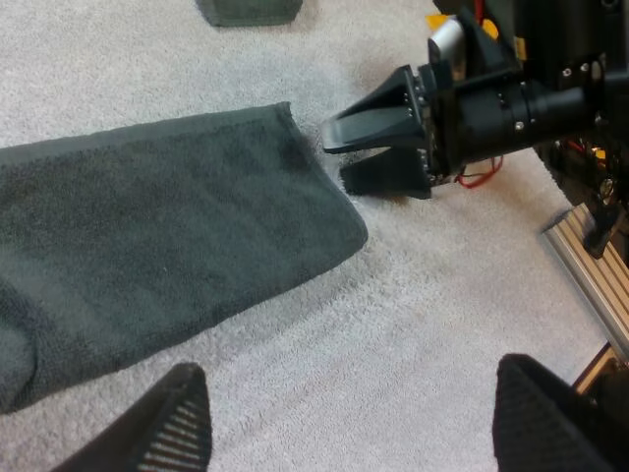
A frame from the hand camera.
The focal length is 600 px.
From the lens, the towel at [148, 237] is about 37 cm away.
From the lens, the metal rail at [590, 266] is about 58 cm away.
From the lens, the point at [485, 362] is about 48 cm away.
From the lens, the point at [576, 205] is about 65 cm away.
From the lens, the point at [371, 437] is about 39 cm away.
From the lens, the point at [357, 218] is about 47 cm away.
